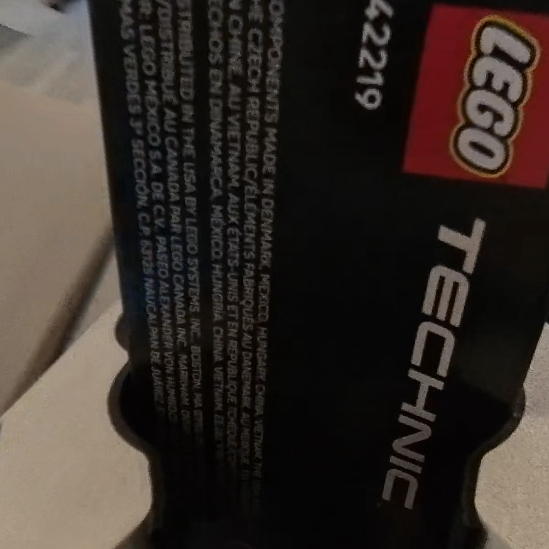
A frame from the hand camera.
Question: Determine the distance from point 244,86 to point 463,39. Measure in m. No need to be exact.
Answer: 0.03 m

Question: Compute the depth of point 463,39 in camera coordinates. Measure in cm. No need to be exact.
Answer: 6 cm

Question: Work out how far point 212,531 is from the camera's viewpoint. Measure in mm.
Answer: 102 mm

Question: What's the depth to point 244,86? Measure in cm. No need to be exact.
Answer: 7 cm

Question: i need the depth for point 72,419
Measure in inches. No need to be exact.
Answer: 4 in

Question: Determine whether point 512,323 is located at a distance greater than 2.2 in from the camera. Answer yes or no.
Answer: Yes

